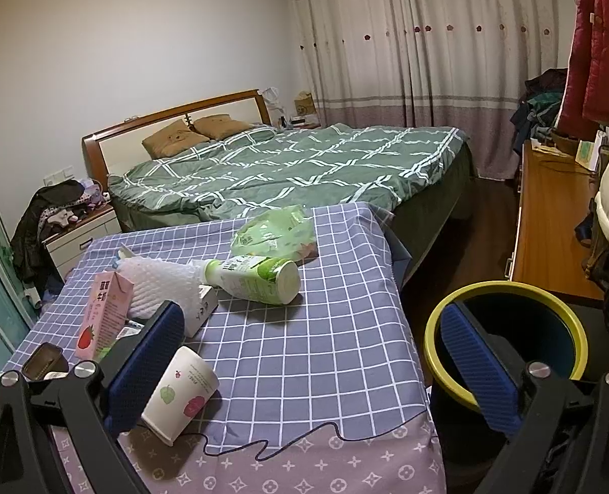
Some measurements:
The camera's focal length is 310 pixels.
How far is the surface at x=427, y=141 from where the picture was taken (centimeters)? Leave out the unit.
172.3
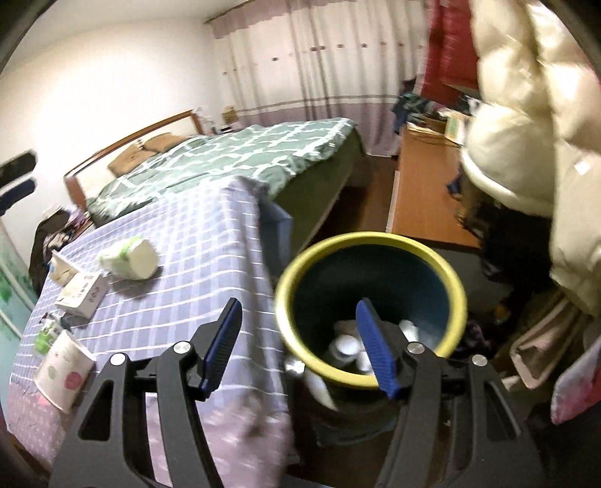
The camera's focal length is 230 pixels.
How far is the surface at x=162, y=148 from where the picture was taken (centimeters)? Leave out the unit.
207.1
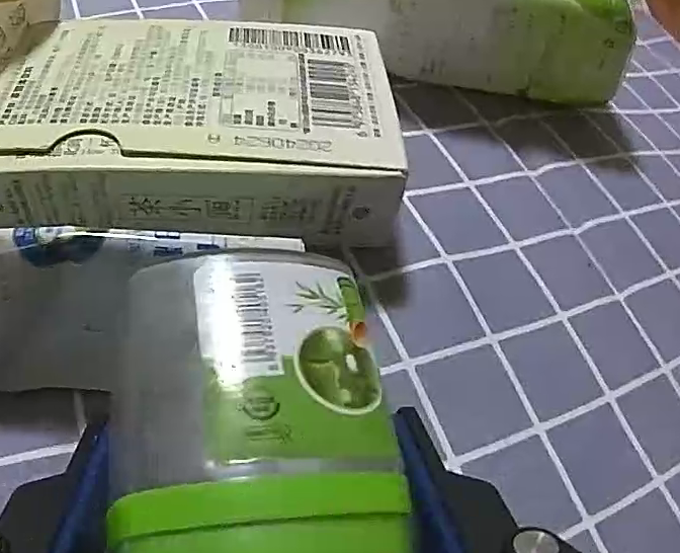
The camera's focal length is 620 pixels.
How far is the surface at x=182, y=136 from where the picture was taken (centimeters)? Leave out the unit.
15.1
